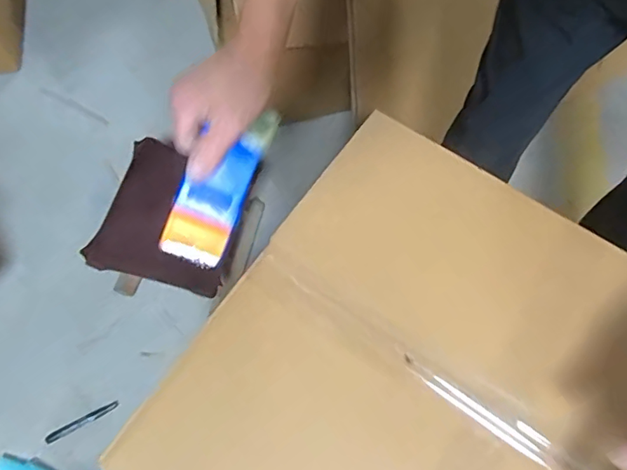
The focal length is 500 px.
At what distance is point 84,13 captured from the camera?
1448mm

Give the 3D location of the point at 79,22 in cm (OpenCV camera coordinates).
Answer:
(-65.4, -59.5, 143.6)

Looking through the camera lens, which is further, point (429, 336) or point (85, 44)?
point (85, 44)

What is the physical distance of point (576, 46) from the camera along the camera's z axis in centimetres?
54.9

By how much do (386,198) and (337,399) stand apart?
0.203 meters

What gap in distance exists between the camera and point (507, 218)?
0.518 meters

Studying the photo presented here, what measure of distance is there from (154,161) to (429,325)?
71.9 centimetres

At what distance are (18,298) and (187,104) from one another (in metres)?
0.829

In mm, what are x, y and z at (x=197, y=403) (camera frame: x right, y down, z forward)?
(-99, 145, 437)

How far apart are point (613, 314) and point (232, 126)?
401 mm

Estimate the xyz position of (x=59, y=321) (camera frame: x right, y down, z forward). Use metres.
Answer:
(-0.525, 0.180, 1.066)

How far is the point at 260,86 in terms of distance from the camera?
1.448ft

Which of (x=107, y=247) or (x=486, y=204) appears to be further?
(x=107, y=247)

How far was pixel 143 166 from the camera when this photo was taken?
100.4 cm

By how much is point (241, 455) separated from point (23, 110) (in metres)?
1.191

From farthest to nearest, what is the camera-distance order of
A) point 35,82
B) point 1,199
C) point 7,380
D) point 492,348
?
1. point 35,82
2. point 1,199
3. point 7,380
4. point 492,348

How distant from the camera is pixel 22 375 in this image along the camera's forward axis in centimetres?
102.5

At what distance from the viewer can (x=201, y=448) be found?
0.425 metres

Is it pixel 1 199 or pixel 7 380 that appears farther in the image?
pixel 1 199

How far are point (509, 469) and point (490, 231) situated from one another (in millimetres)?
224

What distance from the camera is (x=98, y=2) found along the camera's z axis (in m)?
1.476

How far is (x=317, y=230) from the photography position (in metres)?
0.496

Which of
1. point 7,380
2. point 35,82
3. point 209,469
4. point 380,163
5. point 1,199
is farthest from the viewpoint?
point 35,82
